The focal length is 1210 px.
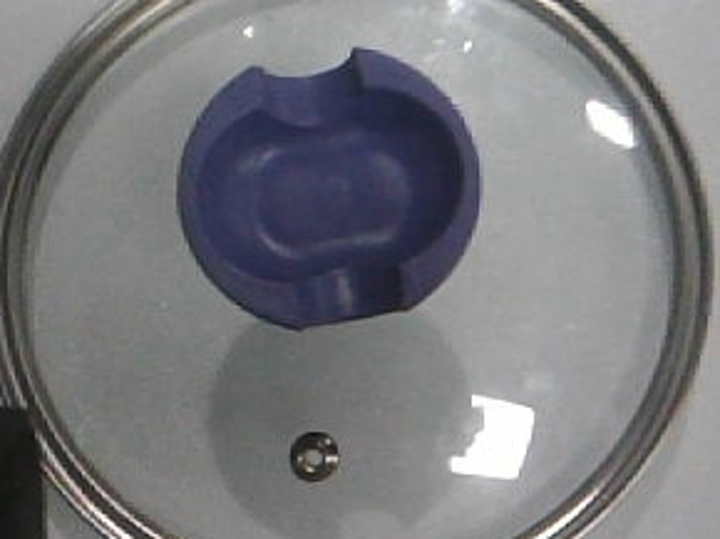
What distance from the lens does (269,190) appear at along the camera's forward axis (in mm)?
254

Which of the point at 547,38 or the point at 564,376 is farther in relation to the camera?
the point at 547,38

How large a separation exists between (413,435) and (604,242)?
67 mm

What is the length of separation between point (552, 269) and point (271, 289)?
85 mm

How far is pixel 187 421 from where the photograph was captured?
29.4 centimetres

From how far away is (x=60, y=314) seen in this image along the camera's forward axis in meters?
0.303

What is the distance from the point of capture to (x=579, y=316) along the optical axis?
0.965ft

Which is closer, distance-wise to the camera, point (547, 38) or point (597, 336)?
point (597, 336)

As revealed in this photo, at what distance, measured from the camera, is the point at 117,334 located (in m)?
0.301

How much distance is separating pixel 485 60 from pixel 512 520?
4.56 inches

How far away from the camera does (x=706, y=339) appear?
0.951 feet

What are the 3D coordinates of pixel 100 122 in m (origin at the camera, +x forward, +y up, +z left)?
(0.315, 0.038, 0.067)

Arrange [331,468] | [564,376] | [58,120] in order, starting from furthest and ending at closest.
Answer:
[58,120] > [564,376] > [331,468]

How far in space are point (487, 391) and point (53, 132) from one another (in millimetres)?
127

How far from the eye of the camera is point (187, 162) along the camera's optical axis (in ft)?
0.814

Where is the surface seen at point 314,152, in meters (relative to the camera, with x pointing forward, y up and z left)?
(0.257, 0.025, 0.010)

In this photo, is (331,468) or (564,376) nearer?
(331,468)

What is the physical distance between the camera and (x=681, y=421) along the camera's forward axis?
0.287 metres

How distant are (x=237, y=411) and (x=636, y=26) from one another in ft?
0.466

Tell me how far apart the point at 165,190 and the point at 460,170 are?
0.093 meters

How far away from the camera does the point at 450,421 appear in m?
0.290

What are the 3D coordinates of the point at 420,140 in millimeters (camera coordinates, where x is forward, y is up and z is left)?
(254, 27, -13)

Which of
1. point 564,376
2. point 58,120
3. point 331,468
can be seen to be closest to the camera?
point 331,468
